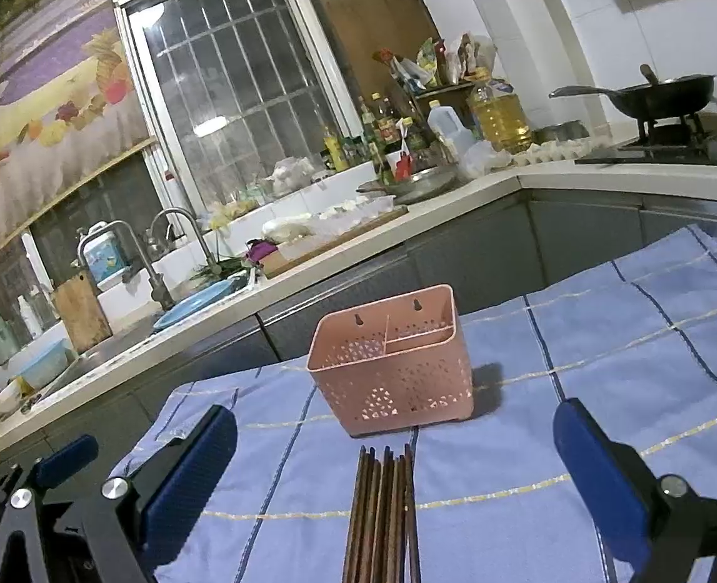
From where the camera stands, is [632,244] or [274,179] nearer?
[632,244]

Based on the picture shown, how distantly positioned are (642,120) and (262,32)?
149.9cm

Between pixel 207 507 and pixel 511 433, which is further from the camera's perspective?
pixel 207 507

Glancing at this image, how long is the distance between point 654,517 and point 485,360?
16.90 inches

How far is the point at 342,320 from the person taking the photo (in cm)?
46.8

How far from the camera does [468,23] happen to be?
3.677ft

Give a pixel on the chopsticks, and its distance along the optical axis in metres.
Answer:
(382,554), 0.271 metres

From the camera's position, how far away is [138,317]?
1.237 meters

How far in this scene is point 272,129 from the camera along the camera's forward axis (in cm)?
148.4

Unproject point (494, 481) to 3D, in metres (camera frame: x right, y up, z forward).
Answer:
(0.118, -0.170, 0.297)

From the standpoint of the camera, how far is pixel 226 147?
4.724 ft

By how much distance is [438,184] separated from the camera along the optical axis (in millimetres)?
1052

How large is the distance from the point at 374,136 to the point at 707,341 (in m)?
1.276

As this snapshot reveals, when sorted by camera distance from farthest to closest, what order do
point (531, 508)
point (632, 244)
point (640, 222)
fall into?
point (632, 244), point (640, 222), point (531, 508)

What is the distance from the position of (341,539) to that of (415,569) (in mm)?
81

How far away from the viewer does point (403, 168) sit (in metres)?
1.284

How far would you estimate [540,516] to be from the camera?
245mm

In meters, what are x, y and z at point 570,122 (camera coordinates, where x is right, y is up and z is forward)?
(0.687, 0.567, 1.043)
